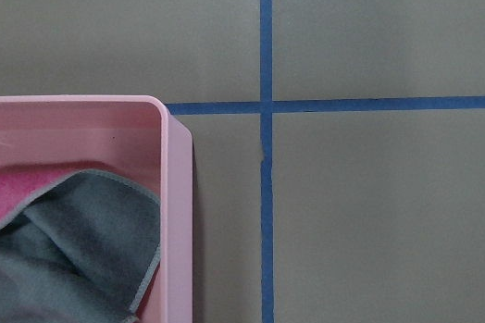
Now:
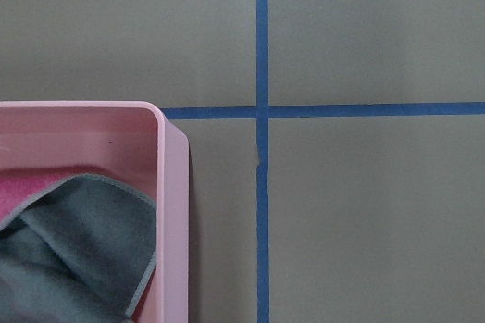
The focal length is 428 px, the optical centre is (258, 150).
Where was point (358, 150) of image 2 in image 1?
[363, 145]
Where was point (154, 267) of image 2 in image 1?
[157, 263]
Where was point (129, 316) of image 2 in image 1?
[133, 311]
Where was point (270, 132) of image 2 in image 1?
[274, 127]
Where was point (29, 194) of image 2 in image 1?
[32, 190]
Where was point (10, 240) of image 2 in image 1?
[14, 235]
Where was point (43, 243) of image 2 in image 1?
[46, 239]
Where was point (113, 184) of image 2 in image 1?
[116, 180]
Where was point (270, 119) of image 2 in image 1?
[274, 114]
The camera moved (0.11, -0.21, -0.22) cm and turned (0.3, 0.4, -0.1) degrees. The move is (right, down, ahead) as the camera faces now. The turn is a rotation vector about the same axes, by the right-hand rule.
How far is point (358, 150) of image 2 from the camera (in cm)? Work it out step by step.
In image 1: (363, 145)
Lens distortion: small
With the camera's turn undone = (363, 145) rotated by (-0.3, -0.4, 0.1) degrees = (360, 147)
Disparity in y = 147 - 150 = -3 px, too small to triangulate
Depth by eye ~ 36.2 cm
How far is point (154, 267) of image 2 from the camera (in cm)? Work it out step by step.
In image 1: (157, 263)
Lens distortion: small
With the camera's turn undone = (157, 263) rotated by (-0.3, -0.4, 0.1) degrees = (153, 265)
Disparity in y = 265 - 267 = -2 px, too small to triangulate
Depth by eye ~ 36.5 cm
